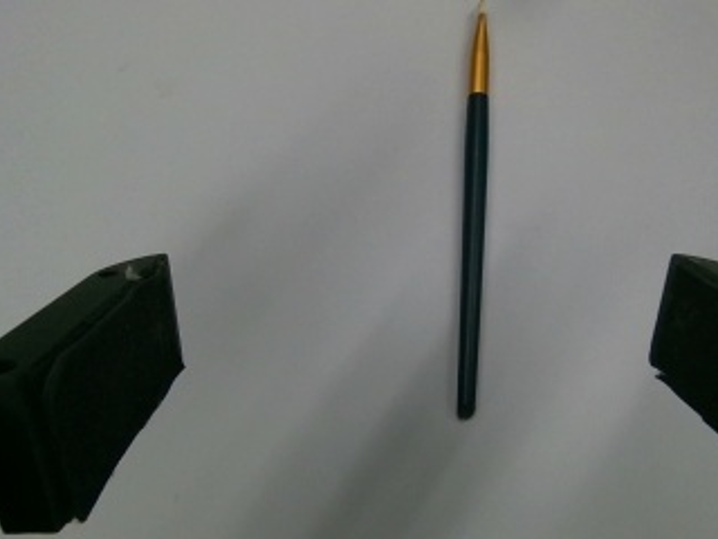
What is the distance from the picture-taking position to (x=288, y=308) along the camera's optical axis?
0.514ft

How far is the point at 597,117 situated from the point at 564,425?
0.109m

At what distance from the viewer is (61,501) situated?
6.3 centimetres

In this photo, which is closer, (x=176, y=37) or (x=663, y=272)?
(x=663, y=272)

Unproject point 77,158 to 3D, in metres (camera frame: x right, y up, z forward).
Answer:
(-0.100, 0.039, 0.177)

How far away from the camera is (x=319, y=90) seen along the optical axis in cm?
18.1

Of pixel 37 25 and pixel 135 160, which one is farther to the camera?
pixel 37 25

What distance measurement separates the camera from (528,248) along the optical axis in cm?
15.9

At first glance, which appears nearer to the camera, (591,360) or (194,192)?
(591,360)

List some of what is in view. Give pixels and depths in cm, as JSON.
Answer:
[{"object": "pen", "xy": [472, 225], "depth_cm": 15.8}]

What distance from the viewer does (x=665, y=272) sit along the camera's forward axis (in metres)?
0.154

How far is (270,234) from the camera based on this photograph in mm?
165

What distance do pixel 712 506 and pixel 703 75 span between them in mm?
150

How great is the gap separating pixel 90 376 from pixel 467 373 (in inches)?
4.17

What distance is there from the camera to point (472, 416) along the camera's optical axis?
0.144 m

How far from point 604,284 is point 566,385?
0.036 m

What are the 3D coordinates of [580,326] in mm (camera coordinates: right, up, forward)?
(70, -18, 150)

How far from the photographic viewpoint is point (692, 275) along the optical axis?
6.8 cm
